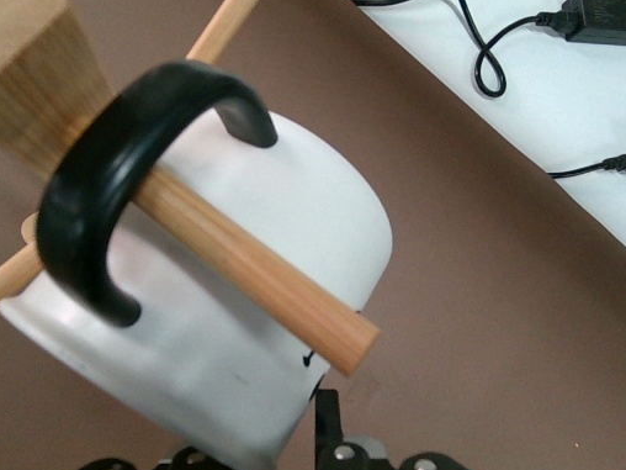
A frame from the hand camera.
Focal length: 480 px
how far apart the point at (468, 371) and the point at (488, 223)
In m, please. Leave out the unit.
0.139

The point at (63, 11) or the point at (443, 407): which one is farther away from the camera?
point at (443, 407)

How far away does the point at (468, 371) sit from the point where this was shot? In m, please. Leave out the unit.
0.433

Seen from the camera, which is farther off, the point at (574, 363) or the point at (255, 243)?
point at (574, 363)

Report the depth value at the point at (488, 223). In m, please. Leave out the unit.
0.455

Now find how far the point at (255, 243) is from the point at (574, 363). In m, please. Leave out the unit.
0.467

